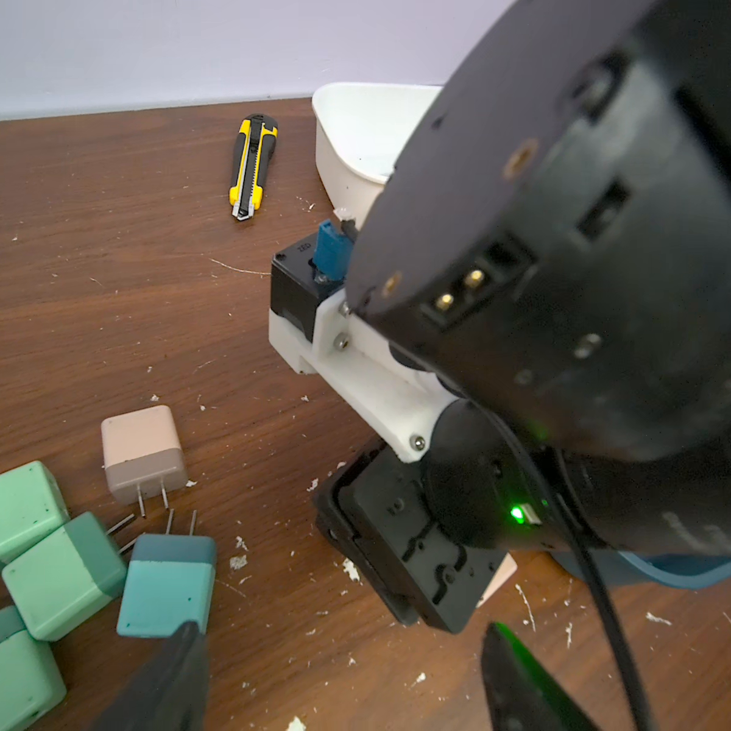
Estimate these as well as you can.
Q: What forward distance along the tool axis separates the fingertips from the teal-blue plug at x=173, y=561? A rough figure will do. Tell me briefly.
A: 9 cm forward.
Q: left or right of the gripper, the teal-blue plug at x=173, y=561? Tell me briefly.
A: Left.
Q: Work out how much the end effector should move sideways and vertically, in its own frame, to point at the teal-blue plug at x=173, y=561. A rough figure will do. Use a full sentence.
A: It's 9 cm left and 8 cm down in the gripper's frame.
